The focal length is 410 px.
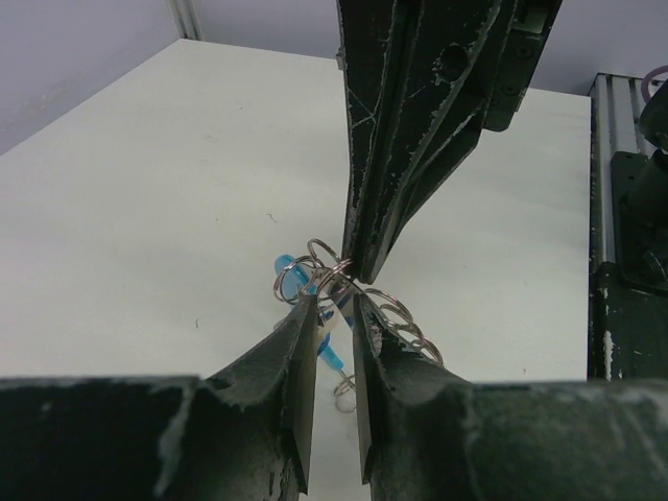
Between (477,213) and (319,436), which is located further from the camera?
(477,213)

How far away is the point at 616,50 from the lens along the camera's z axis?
0.574m

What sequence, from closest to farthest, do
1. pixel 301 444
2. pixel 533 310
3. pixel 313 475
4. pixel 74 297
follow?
pixel 301 444
pixel 313 475
pixel 533 310
pixel 74 297

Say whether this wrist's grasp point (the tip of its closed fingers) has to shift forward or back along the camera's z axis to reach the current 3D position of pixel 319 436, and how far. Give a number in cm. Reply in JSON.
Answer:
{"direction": "forward", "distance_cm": 13.3}

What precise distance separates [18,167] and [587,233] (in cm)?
65.8

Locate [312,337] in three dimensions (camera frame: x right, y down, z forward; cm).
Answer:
(-0.8, 2.6, 11.9)

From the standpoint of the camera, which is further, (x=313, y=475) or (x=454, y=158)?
(x=313, y=475)

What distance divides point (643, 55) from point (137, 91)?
742mm

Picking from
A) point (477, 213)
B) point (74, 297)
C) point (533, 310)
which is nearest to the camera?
point (533, 310)

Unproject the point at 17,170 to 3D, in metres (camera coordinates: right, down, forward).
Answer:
(-0.399, -0.098, 0.497)

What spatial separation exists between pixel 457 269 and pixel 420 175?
0.760 feet

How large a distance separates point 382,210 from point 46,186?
49.9 centimetres

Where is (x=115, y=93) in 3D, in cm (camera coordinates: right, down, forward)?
(-34.5, -23.9, 61.7)

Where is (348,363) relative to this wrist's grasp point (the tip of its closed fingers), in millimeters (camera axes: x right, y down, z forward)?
(8, 70, 168)

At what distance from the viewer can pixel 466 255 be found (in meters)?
0.385

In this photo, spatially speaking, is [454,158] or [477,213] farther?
[477,213]

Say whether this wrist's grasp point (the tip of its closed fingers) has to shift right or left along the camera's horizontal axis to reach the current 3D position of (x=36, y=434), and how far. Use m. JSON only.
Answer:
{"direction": "left", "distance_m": 0.021}

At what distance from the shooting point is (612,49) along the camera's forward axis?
57.5cm

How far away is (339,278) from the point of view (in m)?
0.155

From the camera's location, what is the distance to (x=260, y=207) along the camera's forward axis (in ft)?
1.437

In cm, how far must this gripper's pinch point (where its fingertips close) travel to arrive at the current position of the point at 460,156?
8.0

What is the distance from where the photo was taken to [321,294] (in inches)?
6.17

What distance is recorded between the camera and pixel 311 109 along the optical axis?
56.6 cm

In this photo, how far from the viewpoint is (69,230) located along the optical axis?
1.397 feet

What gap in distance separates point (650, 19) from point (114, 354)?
743 mm

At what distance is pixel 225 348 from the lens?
0.329m
